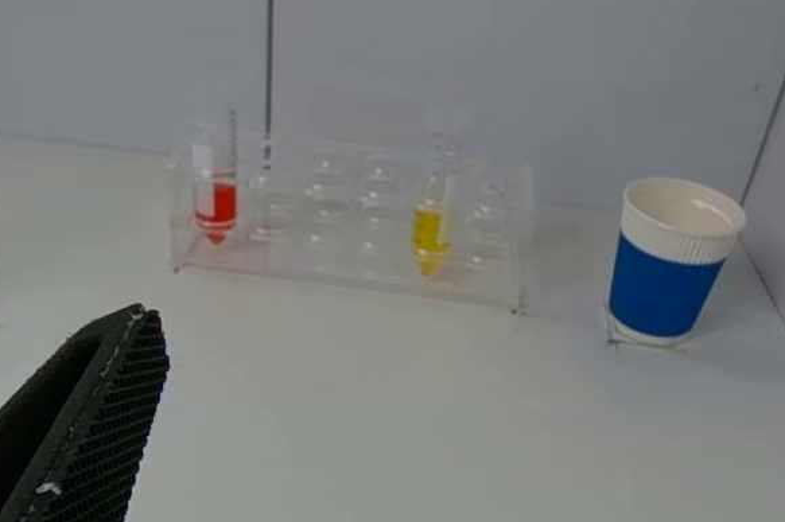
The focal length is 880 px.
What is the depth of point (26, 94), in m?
0.71
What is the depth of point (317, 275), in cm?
59.0
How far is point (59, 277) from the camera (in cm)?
55.5
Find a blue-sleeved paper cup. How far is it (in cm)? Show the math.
Pixel: (681, 219)
Edge pixels: (664, 345), (687, 182)
Size in pixels = √((687 − 664)² + (345 − 182)²) = 165 px
True size ≈ 10.8 cm
Distance from the camera = focal length × true size ÷ size in pixels = 880 × 10.8 ÷ 165 = 57.6 cm
